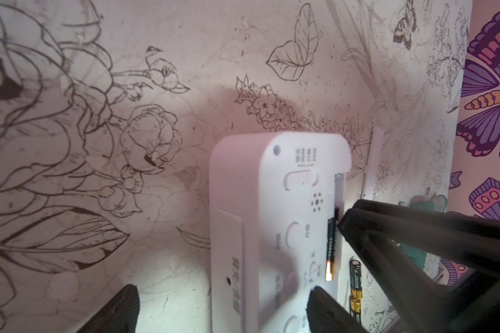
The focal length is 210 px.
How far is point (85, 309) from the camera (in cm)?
9.4
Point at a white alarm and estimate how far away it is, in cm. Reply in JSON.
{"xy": [259, 239], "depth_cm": 8.6}
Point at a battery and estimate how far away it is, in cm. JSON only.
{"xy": [331, 242], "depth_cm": 12.2}
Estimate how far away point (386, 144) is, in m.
0.261
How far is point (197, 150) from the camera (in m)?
0.117
